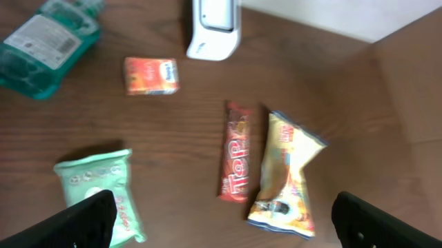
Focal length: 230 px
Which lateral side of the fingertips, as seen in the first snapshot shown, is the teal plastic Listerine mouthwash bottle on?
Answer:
left
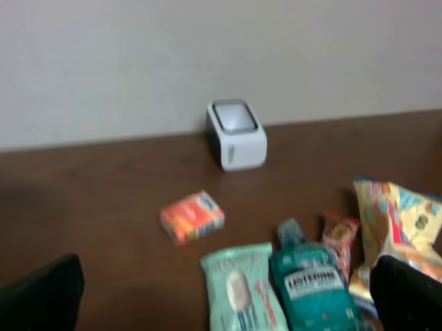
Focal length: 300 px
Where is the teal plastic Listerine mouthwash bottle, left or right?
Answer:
right
